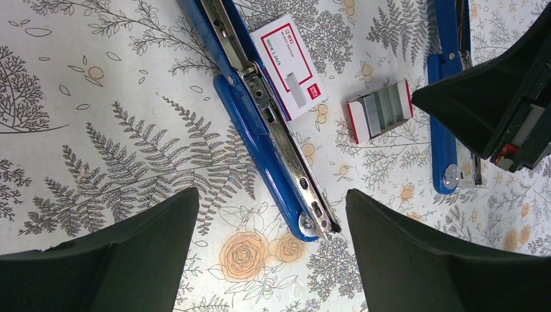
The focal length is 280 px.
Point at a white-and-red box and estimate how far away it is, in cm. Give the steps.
Position in the image: (282, 49)
Edges: (269, 23), (310, 108)
Span in the image = √((310 - 269)² + (108 - 23)²) = 94 px
True span ≈ 6.7 cm
Distance from the camera = focal length × true span / span in the image = 280 × 6.7 / 94 = 20.0 cm
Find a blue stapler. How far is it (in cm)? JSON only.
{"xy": [243, 86], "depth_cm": 17.4}
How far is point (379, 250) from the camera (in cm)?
10.2
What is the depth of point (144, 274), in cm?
8.9
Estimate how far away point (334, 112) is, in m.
0.241
